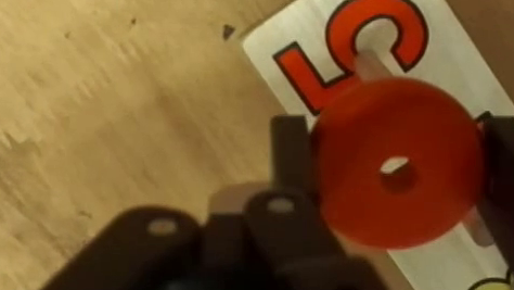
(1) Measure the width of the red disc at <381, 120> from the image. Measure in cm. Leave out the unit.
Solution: 3.7
